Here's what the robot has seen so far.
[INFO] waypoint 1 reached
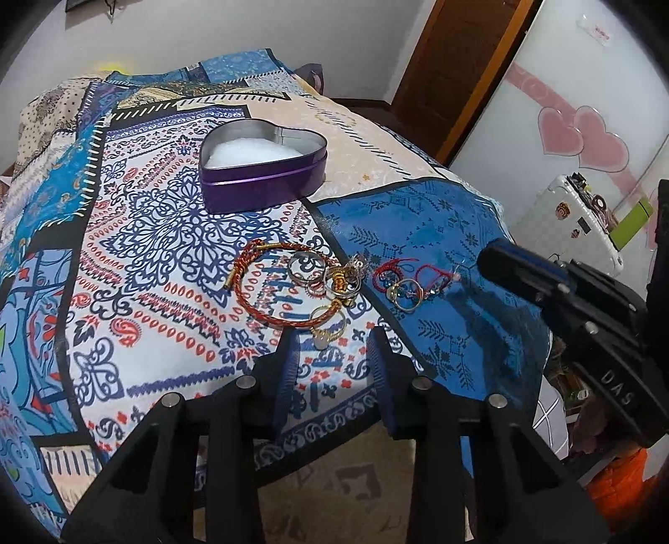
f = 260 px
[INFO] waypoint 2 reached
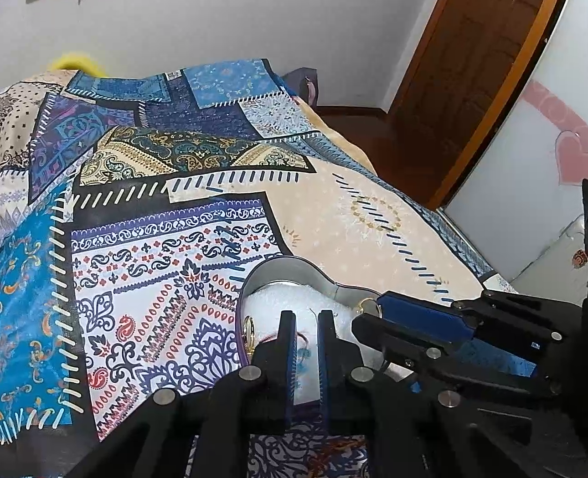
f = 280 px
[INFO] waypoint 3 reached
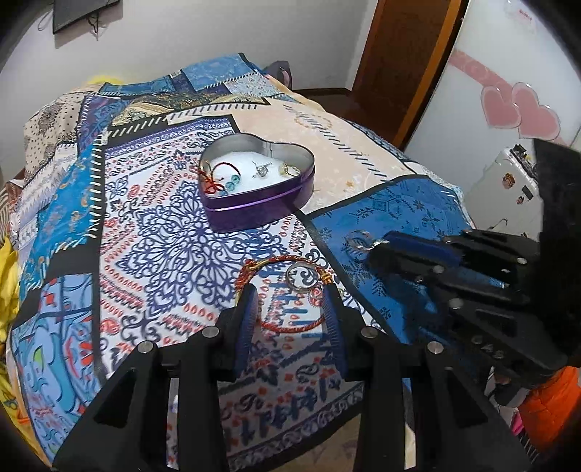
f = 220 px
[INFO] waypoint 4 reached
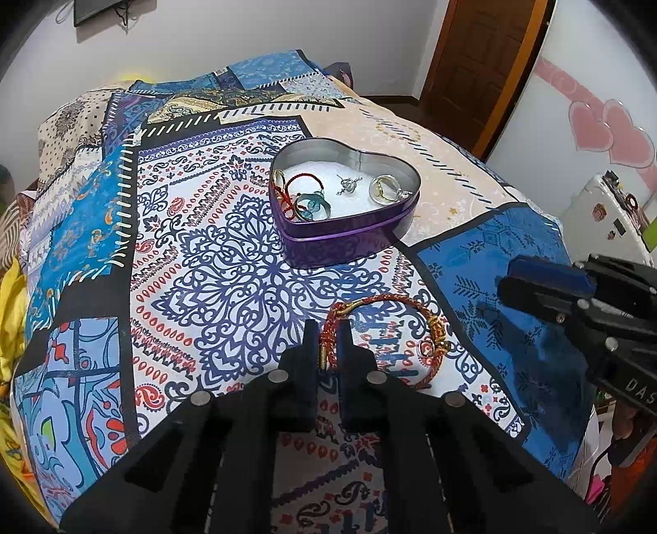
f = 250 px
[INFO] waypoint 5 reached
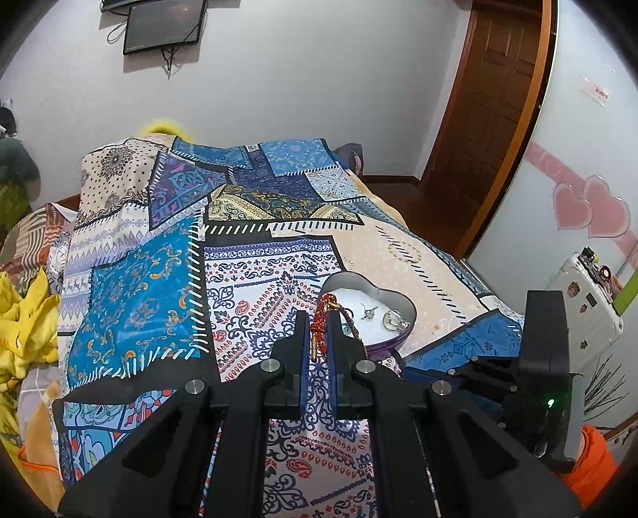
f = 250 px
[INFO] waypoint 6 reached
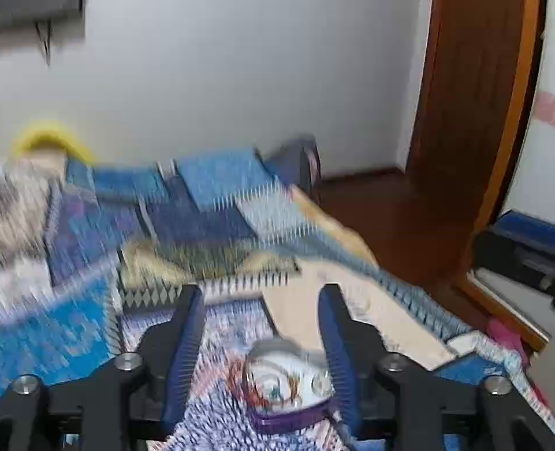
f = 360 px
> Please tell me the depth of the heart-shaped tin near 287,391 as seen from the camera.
30.1 centimeters
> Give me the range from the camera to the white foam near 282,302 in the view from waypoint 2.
17.3 centimeters
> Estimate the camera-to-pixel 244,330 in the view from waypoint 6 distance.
38.4 centimeters
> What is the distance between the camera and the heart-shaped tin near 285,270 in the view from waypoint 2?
18.1 centimeters
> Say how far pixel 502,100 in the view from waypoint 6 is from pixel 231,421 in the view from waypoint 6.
189.4 centimeters
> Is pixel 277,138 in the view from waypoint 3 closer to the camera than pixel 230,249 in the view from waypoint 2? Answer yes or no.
no
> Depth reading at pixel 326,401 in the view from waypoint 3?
9.6 centimeters
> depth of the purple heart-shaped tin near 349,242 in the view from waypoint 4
13.4 centimeters
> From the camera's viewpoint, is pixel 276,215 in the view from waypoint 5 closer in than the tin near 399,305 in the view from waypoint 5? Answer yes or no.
no
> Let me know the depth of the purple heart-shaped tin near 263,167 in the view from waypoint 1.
14.5 centimeters
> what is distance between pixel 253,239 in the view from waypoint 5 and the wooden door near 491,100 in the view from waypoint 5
197.8 centimeters
